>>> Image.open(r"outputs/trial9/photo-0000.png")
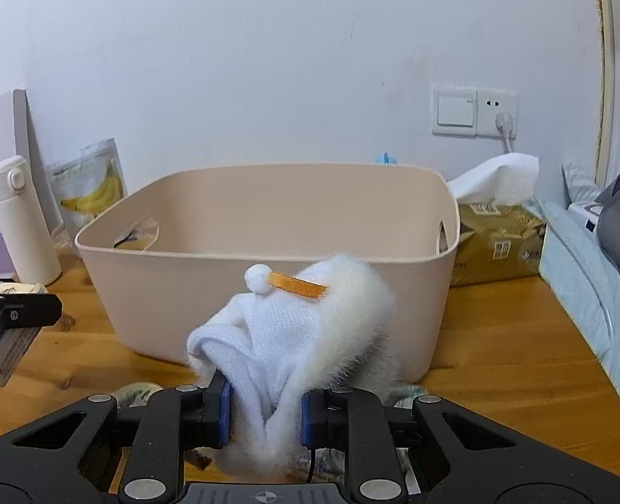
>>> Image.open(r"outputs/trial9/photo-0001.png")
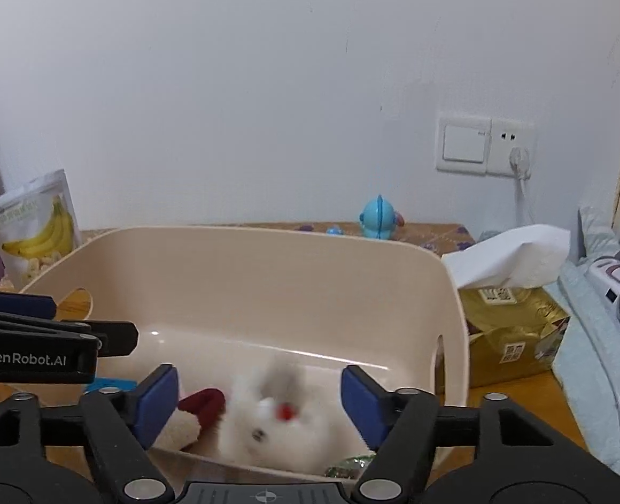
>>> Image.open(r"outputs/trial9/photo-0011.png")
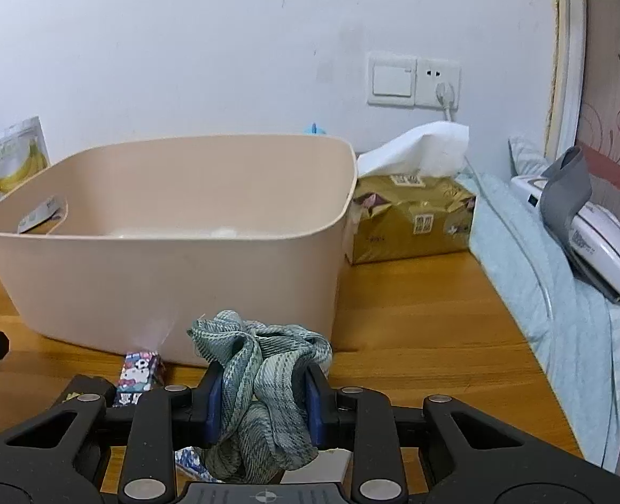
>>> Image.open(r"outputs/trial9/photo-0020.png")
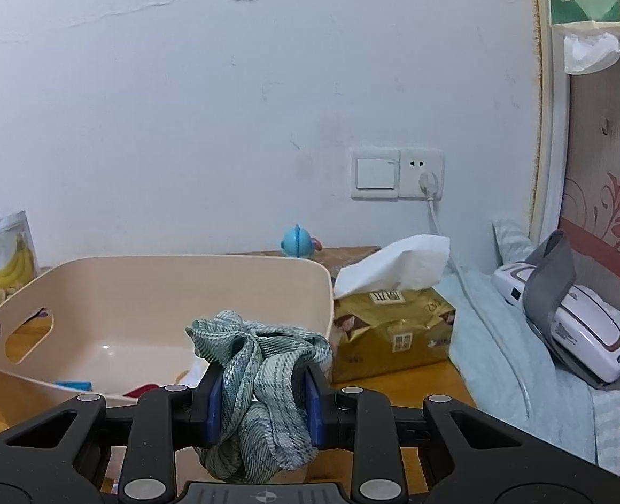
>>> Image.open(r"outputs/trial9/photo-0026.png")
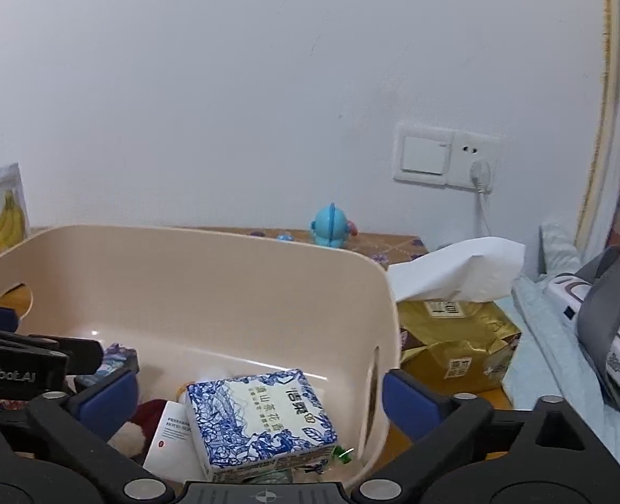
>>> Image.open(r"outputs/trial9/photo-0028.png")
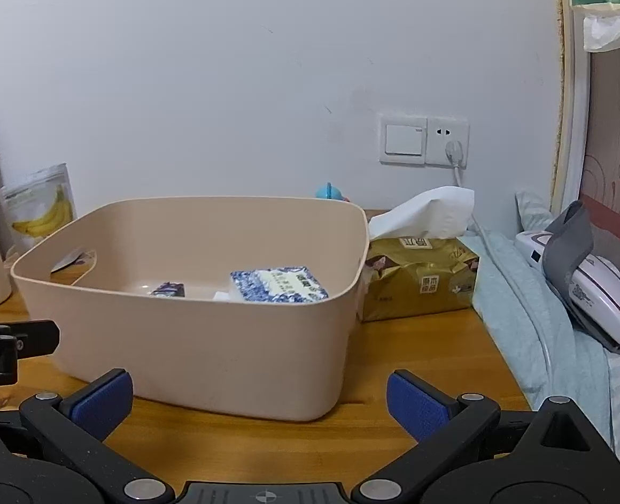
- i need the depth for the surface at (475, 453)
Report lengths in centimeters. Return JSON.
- {"estimate_cm": 8}
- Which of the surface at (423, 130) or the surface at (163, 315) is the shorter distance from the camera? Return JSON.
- {"estimate": "surface at (163, 315)"}
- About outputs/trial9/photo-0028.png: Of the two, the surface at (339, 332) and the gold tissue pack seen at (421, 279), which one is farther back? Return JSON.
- {"estimate": "gold tissue pack seen at (421, 279)"}
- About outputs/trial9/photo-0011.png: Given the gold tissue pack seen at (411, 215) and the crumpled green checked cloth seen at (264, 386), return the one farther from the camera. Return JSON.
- {"estimate": "gold tissue pack"}
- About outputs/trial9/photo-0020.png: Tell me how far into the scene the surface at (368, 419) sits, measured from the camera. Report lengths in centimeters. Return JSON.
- {"estimate_cm": 8}
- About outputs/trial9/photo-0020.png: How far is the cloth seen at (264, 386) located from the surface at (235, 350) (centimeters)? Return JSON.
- {"estimate_cm": 2}
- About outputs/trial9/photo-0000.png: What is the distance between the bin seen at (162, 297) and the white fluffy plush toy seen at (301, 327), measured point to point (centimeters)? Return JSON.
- {"estimate_cm": 18}
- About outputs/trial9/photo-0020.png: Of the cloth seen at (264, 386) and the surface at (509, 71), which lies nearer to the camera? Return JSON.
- {"estimate": "cloth seen at (264, 386)"}
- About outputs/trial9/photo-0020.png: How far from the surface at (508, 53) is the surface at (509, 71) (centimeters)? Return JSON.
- {"estimate_cm": 4}
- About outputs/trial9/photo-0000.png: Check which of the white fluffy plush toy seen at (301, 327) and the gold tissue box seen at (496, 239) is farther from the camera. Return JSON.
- {"estimate": "gold tissue box"}
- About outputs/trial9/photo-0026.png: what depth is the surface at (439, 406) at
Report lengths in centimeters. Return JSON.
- {"estimate_cm": 10}
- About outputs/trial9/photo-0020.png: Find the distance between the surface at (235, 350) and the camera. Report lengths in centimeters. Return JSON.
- {"estimate_cm": 13}
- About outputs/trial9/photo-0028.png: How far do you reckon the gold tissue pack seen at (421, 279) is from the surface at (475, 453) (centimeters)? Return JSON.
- {"estimate_cm": 33}
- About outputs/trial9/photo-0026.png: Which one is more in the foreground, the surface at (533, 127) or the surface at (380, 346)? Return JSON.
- {"estimate": "surface at (380, 346)"}
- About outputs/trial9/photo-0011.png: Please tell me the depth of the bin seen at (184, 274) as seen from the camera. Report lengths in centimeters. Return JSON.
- {"estimate_cm": 21}
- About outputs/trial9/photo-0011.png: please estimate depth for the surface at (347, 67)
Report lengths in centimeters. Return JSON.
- {"estimate_cm": 63}
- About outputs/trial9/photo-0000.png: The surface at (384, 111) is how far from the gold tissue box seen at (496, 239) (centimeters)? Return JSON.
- {"estimate_cm": 38}
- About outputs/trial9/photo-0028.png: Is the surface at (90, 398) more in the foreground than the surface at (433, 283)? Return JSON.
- {"estimate": true}
